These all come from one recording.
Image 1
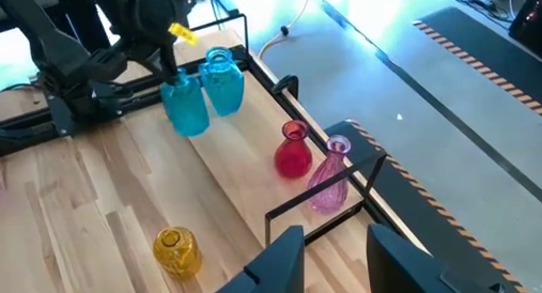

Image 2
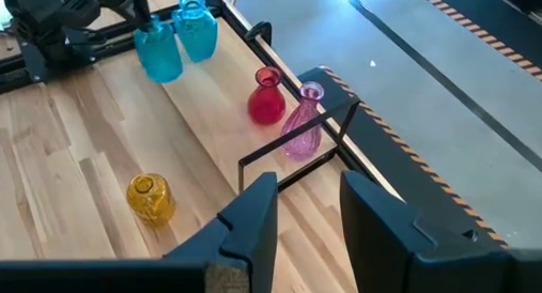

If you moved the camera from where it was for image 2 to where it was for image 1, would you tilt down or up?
up
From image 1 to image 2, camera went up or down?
down
